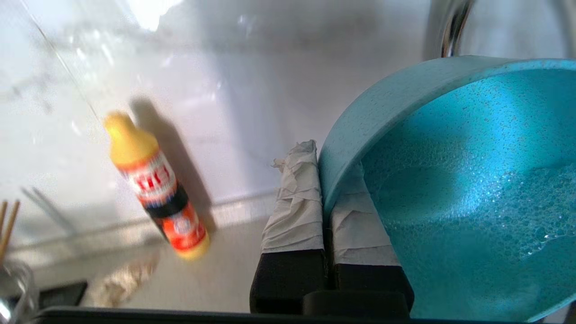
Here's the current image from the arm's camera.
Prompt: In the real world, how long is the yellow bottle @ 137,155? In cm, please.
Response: That's around 25.7 cm.

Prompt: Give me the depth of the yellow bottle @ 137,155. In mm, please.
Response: About 381 mm.

